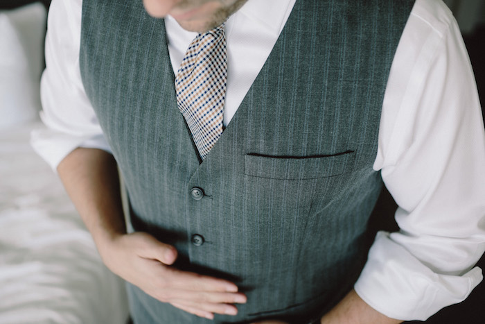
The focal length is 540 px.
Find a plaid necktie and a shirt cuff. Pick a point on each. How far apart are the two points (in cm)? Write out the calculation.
Plaid necktie: at (203, 87), depth ≈ 60.5 cm
Shirt cuff: at (408, 283), depth ≈ 64.3 cm
Offset in the image plane ≈ 33.0 cm
Depth offset = 64.3 - 60.5 = 3.8 cm
Total distance = sqrt(offset in the image plane^2 + depth offset^2) = sqrt(33.0^2 + 3.8^2) = 33.2 cm
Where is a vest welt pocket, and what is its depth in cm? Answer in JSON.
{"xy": [298, 166], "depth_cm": 60.7}
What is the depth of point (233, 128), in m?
0.598
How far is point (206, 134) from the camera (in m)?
0.620
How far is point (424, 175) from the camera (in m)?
0.589
